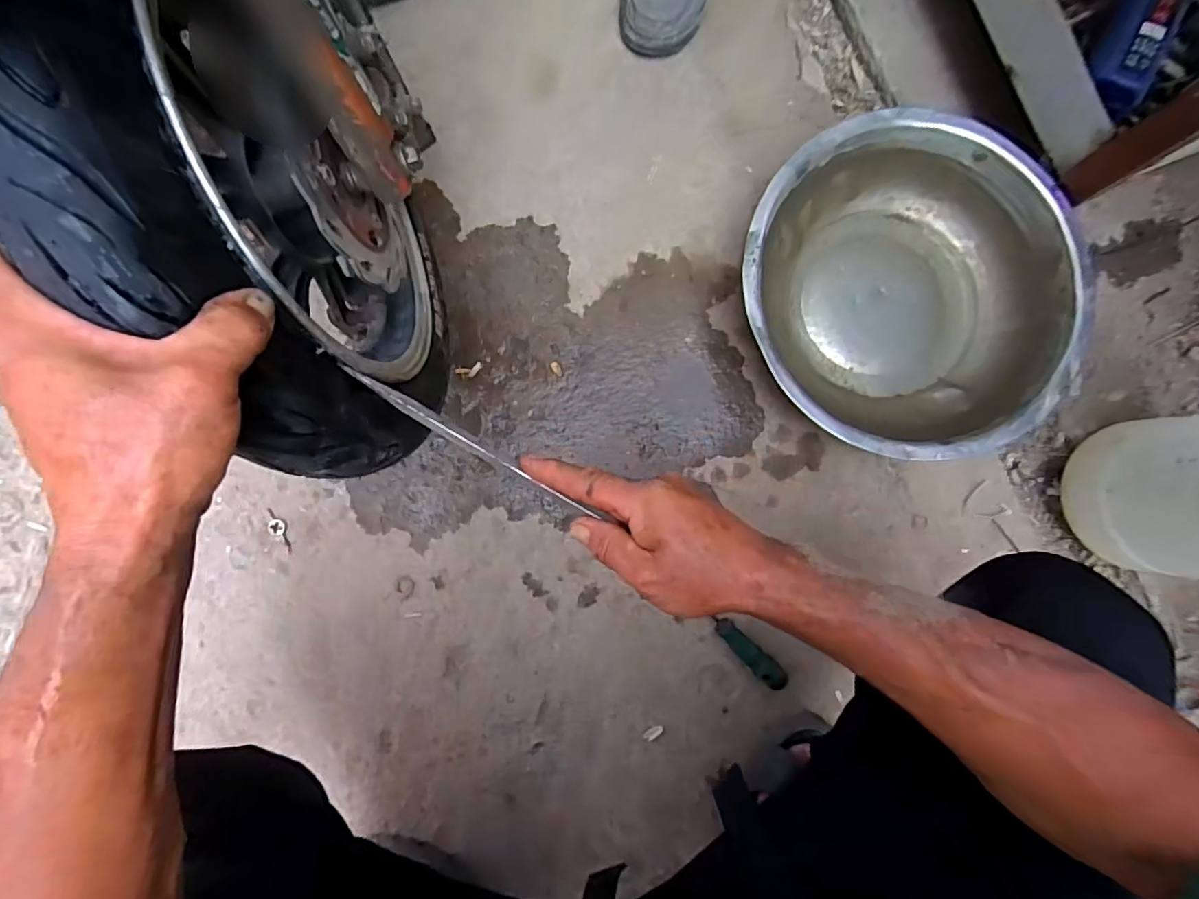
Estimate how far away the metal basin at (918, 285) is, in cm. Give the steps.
Endpoints: (918, 109), (918, 461)
True size: about 40.2 cm
Size in the image = 461 - 109 = 352 px
Focal length: about 530 px
Distance from the camera = focal length * true size / size in the image = 530 * 40.2 / 352 = 60.5 cm
